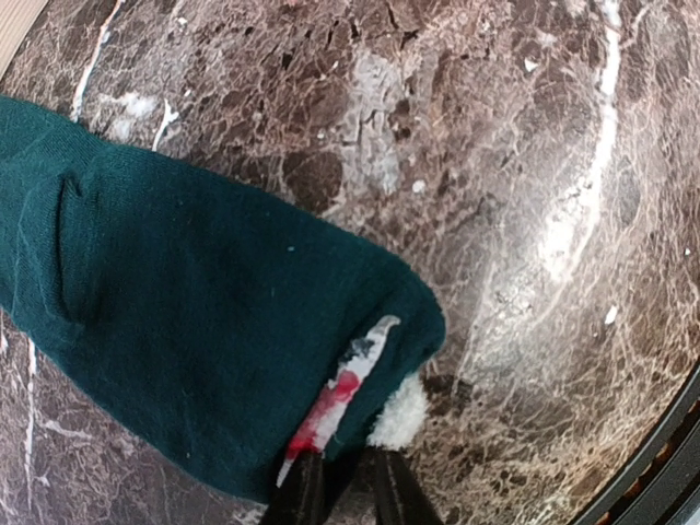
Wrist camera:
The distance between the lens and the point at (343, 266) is three inches.
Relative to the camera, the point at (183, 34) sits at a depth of four inches.
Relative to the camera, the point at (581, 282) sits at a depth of three inches.
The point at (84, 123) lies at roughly four inches from the camera.
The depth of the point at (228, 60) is four inches.
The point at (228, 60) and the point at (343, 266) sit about three inches from each other.
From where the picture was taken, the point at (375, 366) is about three inches away.
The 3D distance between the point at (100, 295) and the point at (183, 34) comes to three inches.
